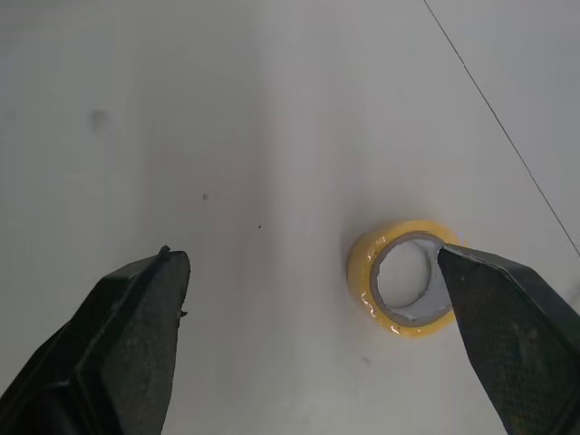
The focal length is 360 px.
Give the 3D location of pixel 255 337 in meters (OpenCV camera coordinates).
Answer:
(-0.013, 0.043, 0.130)

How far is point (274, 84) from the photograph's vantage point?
0.143 meters

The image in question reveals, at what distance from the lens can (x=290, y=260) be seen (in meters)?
0.136

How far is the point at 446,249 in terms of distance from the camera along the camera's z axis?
3.93 inches

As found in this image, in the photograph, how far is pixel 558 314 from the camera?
0.061 m

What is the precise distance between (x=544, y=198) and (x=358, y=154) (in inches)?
3.90

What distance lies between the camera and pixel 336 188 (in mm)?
143

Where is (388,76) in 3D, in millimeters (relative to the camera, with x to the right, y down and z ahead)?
(43, -63, 155)

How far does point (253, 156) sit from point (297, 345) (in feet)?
0.242

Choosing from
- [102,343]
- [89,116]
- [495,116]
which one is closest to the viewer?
[102,343]

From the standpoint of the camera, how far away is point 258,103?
141 mm

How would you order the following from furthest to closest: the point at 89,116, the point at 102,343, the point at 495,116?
the point at 495,116 > the point at 89,116 > the point at 102,343

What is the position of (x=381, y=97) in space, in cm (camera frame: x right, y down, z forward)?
(3.9, -5.3, 15.3)

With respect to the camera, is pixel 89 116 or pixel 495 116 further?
pixel 495 116

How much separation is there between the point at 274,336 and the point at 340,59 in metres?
0.116

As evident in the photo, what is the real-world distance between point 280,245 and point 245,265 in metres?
0.015

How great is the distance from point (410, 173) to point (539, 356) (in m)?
0.101

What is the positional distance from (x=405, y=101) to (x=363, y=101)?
2.0 cm

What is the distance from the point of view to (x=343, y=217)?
0.465 ft

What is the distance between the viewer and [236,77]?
5.51 inches

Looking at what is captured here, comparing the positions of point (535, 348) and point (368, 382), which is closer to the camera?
point (535, 348)

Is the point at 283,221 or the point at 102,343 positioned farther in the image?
the point at 283,221

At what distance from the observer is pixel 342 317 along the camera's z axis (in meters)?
0.136
